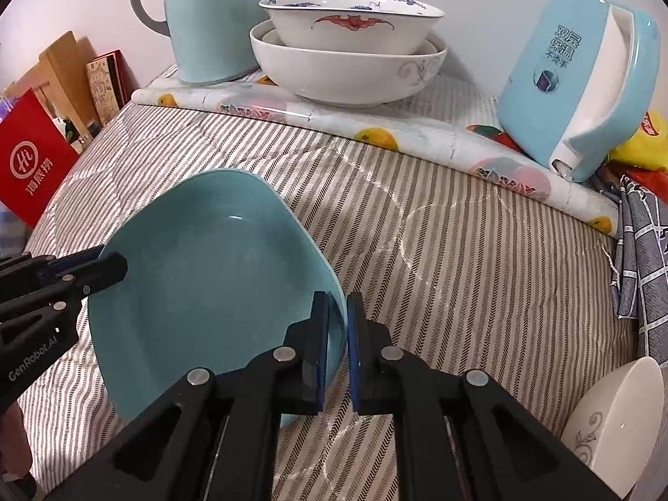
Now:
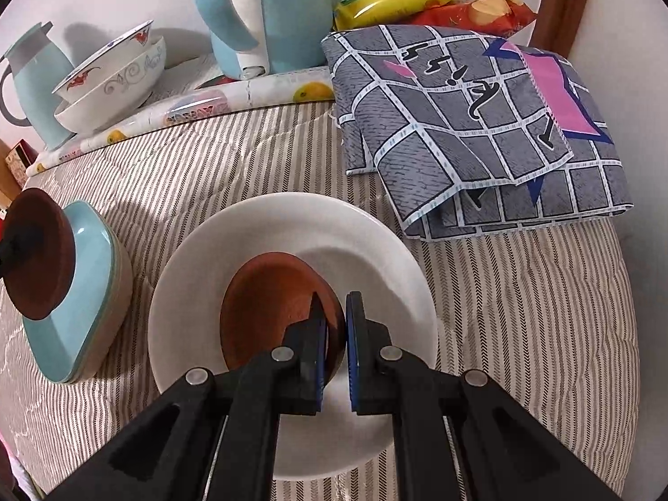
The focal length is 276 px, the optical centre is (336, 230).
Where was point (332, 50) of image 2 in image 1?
[636, 209]
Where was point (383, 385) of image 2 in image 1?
on the gripper
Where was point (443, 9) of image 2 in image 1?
[663, 177]
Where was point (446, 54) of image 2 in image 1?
out of view
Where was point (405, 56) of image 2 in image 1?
[661, 235]
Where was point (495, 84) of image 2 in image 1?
out of view
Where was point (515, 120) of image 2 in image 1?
out of view
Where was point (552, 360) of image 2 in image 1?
out of view
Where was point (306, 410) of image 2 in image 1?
on the gripper
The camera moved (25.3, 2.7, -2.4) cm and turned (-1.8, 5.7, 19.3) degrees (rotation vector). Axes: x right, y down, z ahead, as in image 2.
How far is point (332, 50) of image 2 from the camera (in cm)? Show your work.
Same point in image 1: (636, 209)
Lens distortion: too large to triangulate
Estimated depth ≈ 18.4 cm
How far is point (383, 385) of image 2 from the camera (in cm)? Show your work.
Same point in image 1: it moves with the camera, so can't triangulate
Estimated depth ≈ 6.9 cm
